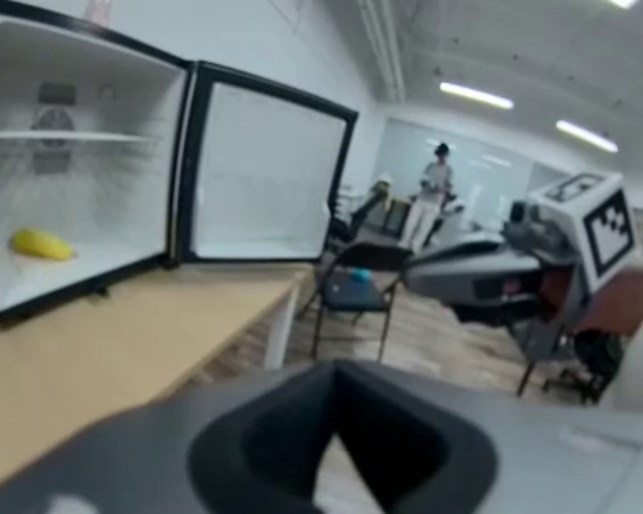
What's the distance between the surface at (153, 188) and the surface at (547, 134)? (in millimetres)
Somewhere around 6349 mm.
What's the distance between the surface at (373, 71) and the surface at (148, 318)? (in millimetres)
Somewhere around 5196 mm.
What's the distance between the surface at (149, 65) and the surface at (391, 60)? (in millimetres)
Somewhere around 3952 mm.
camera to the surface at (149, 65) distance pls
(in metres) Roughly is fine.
It's about 0.36 m away.
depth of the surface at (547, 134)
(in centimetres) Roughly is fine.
Depth: 375 cm.
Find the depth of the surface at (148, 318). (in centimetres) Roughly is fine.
Around 42 cm.
